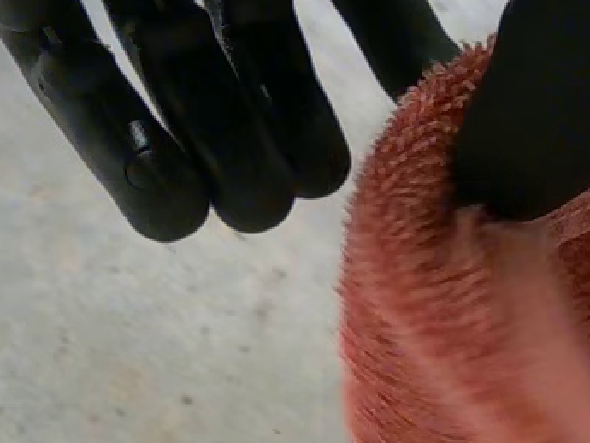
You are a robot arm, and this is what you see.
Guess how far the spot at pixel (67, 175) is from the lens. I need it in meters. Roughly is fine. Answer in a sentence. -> From the viewpoint of this photo, the spot at pixel (67, 175) is 0.77 m away.
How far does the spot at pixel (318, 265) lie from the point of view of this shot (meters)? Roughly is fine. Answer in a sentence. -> The spot at pixel (318, 265) has a depth from the camera of 0.65 m.
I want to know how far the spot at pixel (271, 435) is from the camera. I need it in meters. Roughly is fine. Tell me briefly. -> The spot at pixel (271, 435) sits 0.58 m from the camera.
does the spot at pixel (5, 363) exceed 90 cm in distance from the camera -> No.
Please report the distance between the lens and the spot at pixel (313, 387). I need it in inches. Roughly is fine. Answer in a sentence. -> The camera sees the spot at pixel (313, 387) at a depth of 23 in.
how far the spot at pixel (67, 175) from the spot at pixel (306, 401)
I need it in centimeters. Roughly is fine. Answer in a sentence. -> As the crow flies, the spot at pixel (67, 175) to the spot at pixel (306, 401) is 39 cm.
